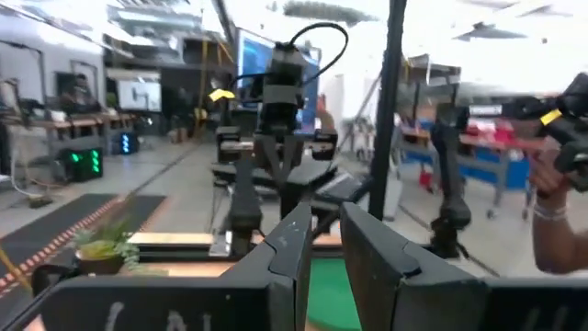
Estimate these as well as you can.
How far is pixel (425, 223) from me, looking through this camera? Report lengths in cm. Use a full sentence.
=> The camera sees pixel (425, 223) at a depth of 354.2 centimetres.
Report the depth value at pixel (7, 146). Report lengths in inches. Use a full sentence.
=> Seen from the camera, pixel (7, 146) lies at a depth of 143.3 inches.
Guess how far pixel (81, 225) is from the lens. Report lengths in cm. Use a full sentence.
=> From the lens, pixel (81, 225) is about 275.6 centimetres away.
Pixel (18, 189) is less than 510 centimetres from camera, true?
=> yes
